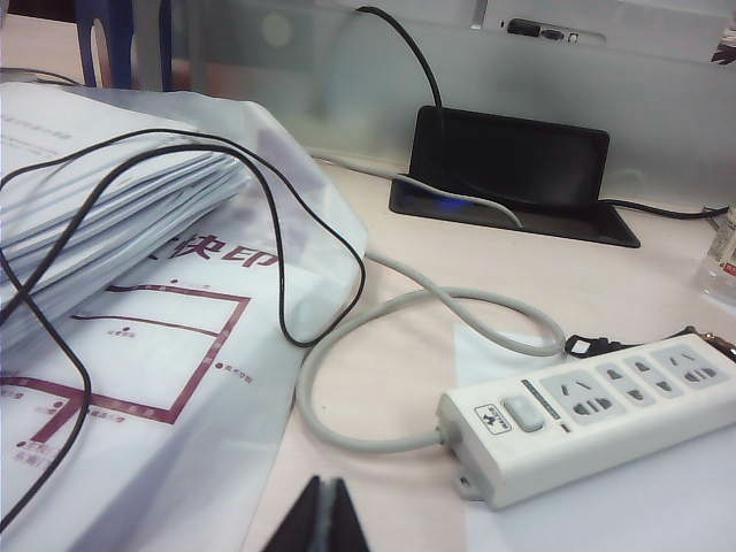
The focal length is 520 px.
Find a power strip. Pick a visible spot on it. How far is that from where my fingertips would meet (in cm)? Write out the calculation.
Where the fingertips would meet: pixel (326, 486), depth ~ 9.5 cm
Power strip: pixel (533, 431), depth ~ 26.2 cm
Ahead = object depth - fingertip depth = 26.2 - 9.5 = 16.7 cm
Right of the fingertips ~ 8.7 cm
Down from the fingertips ~ 3.9 cm
Total distance = sqrt(ahead**2 + right**2 + down**2) = sqrt(16.7**2 + 8.7**2 + 3.9**2) = 19.2 cm
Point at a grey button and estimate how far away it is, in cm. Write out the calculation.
Pixel: (520, 407)
Edge pixels: (512, 397), (538, 429)
Apparent span = sqrt((538 - 512)**2 + (429 - 397)**2) = 41 px
Actual span ~ 2.1 cm
Depth = focal length * actual span / apparent span = 520 * 2.1 / 41 = 26.6 cm
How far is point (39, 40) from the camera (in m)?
0.82
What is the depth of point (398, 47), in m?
0.59
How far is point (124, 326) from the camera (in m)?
0.29
